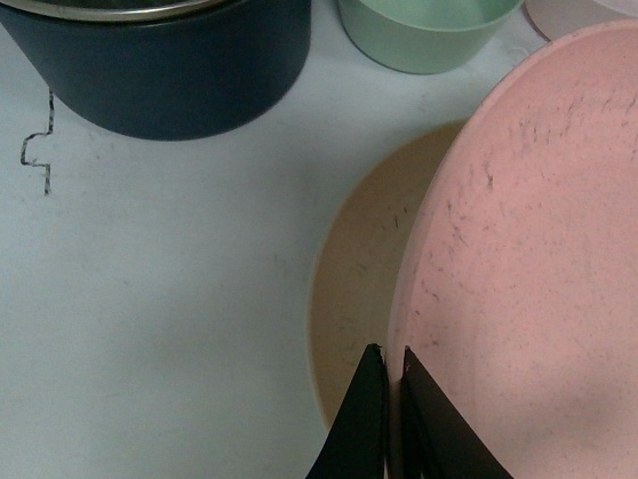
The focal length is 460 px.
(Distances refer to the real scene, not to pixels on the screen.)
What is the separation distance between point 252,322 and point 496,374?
124 millimetres

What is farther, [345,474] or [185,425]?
[185,425]

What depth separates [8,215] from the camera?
0.24 meters

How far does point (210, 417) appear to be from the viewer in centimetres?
20.0

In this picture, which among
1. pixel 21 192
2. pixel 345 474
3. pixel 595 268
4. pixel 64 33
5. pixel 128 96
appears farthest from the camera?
pixel 21 192

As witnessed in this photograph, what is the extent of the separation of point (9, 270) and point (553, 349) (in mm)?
239

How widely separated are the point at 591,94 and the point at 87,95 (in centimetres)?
22.0

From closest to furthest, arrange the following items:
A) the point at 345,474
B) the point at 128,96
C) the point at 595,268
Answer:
the point at 345,474, the point at 595,268, the point at 128,96

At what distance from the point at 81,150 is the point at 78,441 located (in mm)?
150

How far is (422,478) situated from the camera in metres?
0.07

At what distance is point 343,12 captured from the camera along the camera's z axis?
0.28 metres

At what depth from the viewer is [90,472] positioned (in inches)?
7.46

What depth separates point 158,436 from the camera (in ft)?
0.64

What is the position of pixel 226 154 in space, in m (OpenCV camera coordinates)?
(-0.051, -0.047, 0.258)

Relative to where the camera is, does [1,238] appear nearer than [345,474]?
No

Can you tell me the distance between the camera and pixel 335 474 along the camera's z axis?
6.4cm

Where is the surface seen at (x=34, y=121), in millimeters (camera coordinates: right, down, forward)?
(-159, -66, 262)

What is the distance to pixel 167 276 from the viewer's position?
22.6 cm

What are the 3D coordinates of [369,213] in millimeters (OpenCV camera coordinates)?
(24, -12, 213)

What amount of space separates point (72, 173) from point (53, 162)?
0.043 ft

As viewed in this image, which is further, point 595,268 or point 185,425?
point 185,425

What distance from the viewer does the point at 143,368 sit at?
8.17 inches

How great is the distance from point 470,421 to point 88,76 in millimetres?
209
